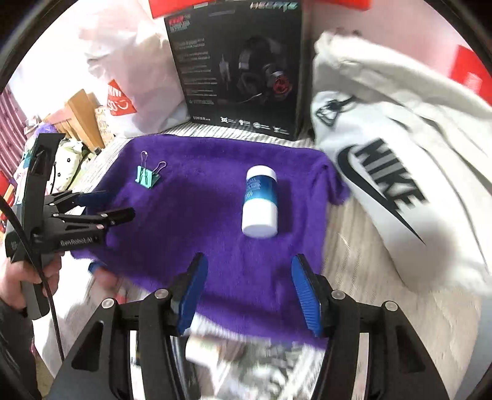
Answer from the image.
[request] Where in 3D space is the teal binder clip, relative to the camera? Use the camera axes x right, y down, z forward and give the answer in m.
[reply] (-0.155, -0.049, 0.254)
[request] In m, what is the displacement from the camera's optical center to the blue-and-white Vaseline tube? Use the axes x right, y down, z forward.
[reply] (0.011, -0.008, 0.191)
